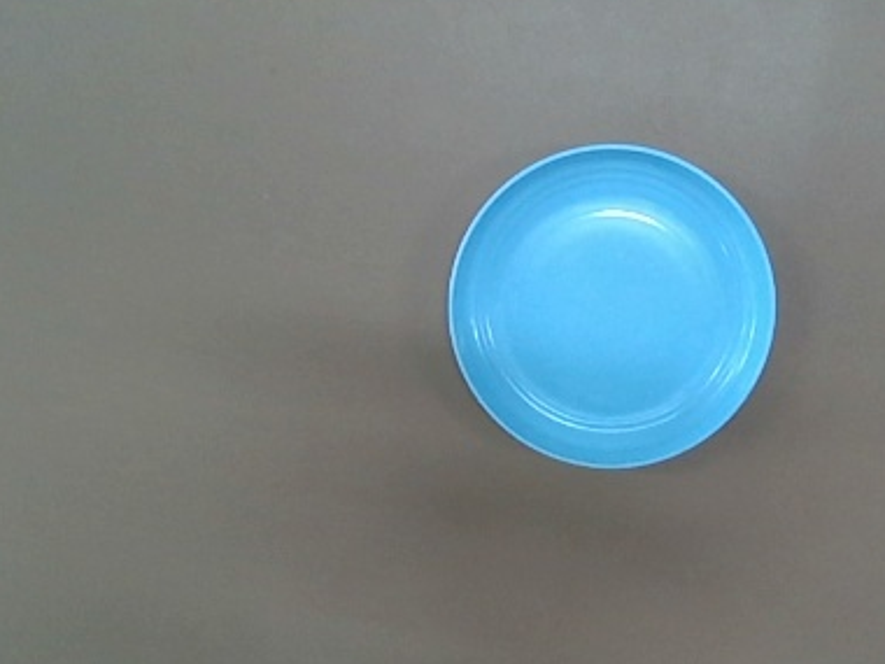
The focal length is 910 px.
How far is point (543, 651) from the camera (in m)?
0.625
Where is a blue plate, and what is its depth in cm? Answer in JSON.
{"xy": [613, 299], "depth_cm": 56.0}
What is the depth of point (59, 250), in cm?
56.5
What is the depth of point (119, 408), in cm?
58.9
